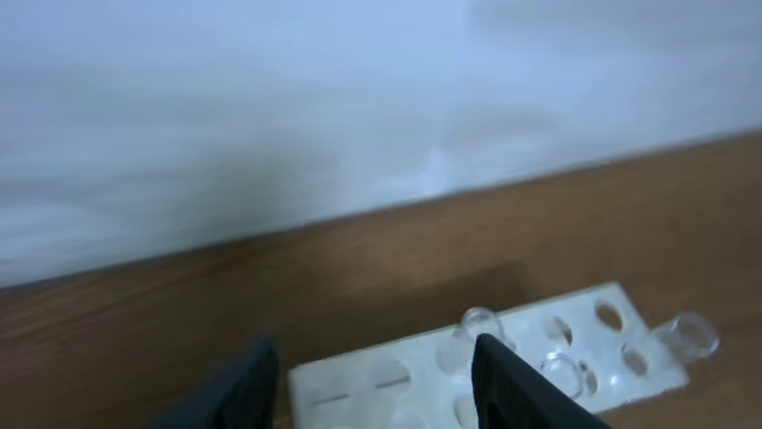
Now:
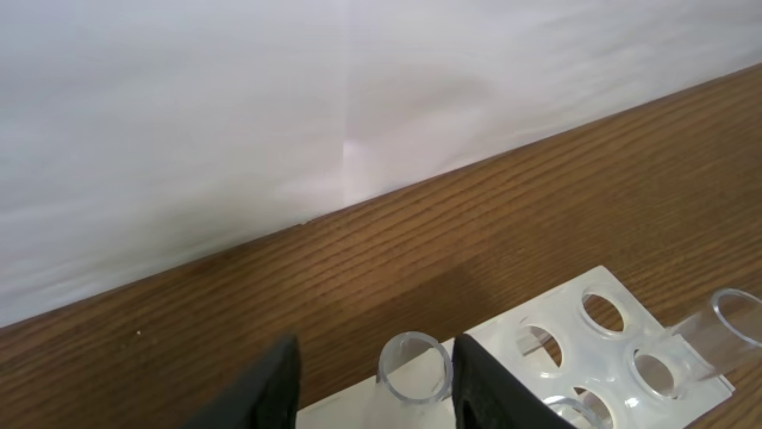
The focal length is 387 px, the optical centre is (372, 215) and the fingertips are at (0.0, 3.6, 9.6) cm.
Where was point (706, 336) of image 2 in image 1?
[669, 340]
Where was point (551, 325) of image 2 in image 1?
[569, 319]
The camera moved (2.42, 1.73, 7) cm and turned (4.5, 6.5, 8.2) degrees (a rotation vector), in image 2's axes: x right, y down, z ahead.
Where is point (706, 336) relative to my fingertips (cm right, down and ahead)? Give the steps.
Same point in image 1: (669, 340)
Lens distortion: small
Corrected for the turn = (669, 340) rotated by (-4.5, -6.5, -8.2) degrees = (626, 324)
Parallax in x = 626 − 706 = -80 px
Pixels from centre = 626 − 372 = 254 px
Depth = (focal length × move right − pixels from centre × move ahead) / parallax = (387 × 2.42 − 254 × 7) / (-80) = (936.54 − 1778) / (-80) = -841.46 / (-80) = 10.5 cm
Right of the camera = (x − centre x) × depth / focal length = (706 − 372) × 10.5 / 387 = 9.1 cm
Down from the camera = (y − centre y) × depth / focal length = (336 − 215) × 10.5 / 387 = 3.3 cm
From the fingertips = (right, down, depth) − fingertips = (9.1, 3.3, 10.5) − (0.0, 3.6, 9.6) = (9.1, -0.3, 0.9) cm
Between the fingers? no
